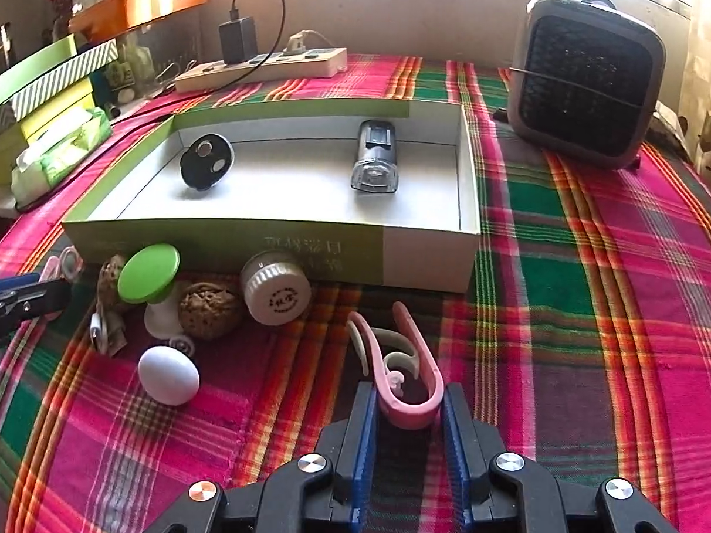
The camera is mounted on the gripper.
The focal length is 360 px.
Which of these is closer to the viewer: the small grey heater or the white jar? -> the white jar
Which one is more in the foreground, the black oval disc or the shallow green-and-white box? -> the shallow green-and-white box
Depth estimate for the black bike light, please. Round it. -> about 8 inches
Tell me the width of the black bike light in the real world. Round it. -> about 1 inch
